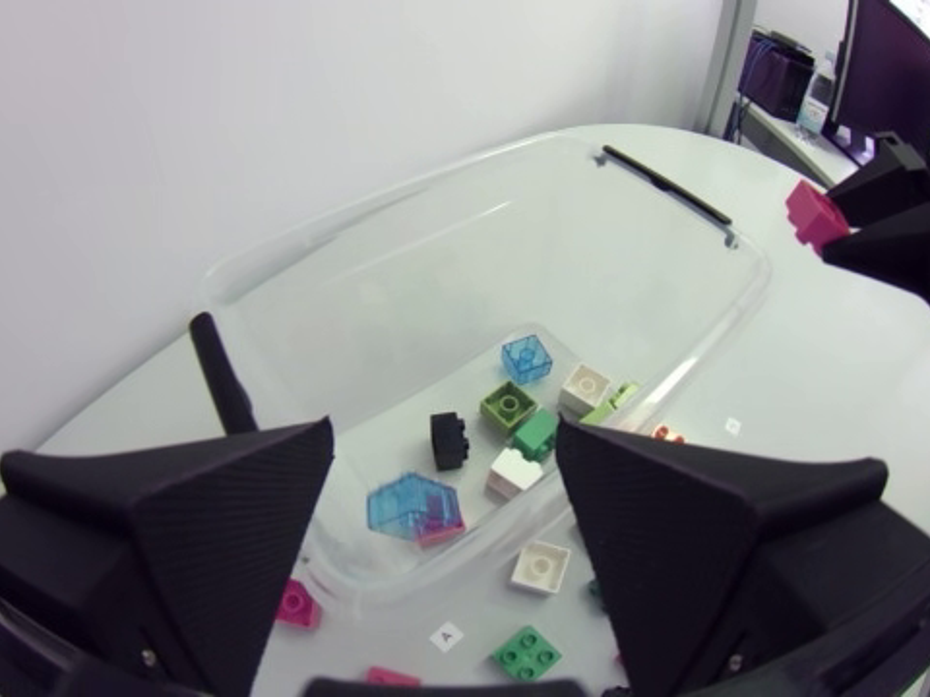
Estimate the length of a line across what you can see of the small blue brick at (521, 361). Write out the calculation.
True span ≈ 4.1 cm
Endpoints: (503, 368), (549, 353)
Apparent span = √((549 − 503)² + (368 − 353)²) = 48 px
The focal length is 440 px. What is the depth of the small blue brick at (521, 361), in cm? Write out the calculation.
Distance = focal length × true span ÷ apparent span = 440 × 4.1 ÷ 48 = 37.6 cm
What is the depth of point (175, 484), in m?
0.05
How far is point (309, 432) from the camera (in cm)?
9.0
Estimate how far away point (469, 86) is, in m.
0.54
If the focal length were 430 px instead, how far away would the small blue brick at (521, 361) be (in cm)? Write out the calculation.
Distance = focal length × true span ÷ apparent span = 430 × 4.1 ÷ 48 = 36.7 cm
